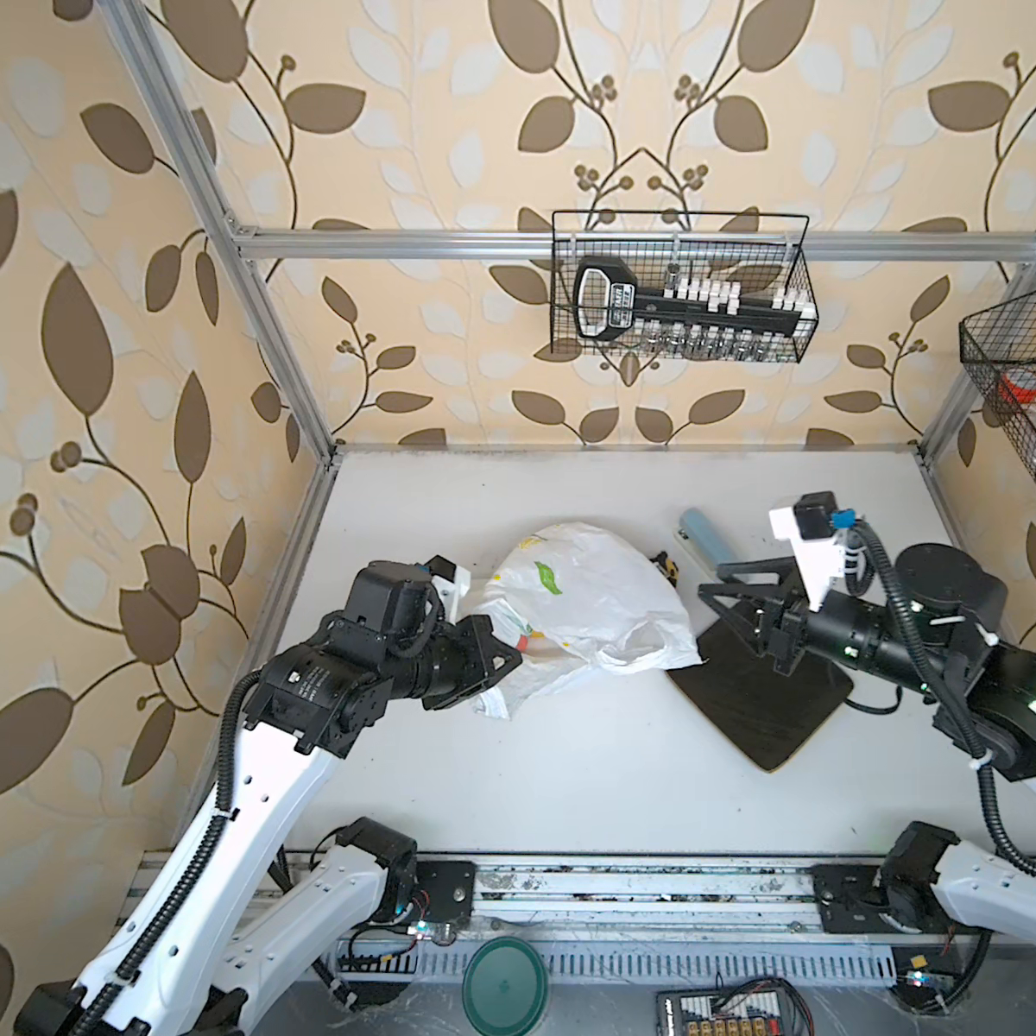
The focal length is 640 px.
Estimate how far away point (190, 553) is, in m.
0.871
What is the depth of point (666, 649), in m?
0.721
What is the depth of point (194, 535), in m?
0.870
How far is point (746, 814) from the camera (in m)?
0.830
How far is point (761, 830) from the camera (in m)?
0.829
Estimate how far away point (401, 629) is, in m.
0.543
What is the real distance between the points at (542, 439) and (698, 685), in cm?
57.5
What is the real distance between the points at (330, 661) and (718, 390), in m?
0.869
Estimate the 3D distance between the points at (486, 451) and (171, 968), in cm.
94.4
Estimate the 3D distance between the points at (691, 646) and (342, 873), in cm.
43.2
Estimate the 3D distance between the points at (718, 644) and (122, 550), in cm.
78.2
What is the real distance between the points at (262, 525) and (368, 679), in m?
0.650
